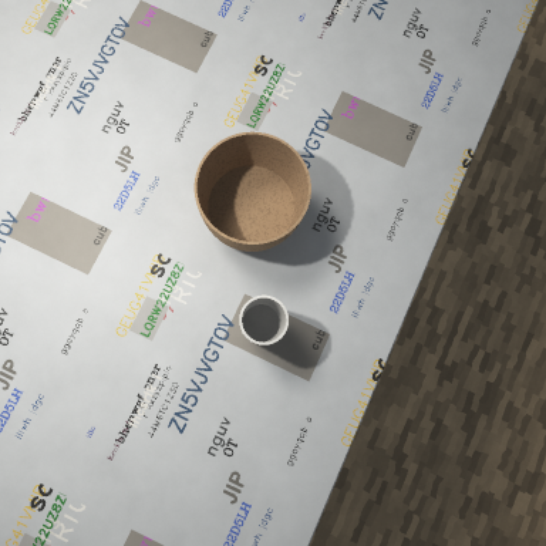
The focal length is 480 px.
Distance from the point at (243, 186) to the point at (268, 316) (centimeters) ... 16.1
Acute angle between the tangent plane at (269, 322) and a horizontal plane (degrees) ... 1
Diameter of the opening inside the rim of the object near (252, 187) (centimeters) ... 11.9
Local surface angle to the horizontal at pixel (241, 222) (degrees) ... 0
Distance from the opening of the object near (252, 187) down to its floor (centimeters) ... 7.3
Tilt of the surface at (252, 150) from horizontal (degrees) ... 85
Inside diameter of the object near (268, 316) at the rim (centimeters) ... 4.6
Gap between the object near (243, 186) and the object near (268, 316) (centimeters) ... 5.4
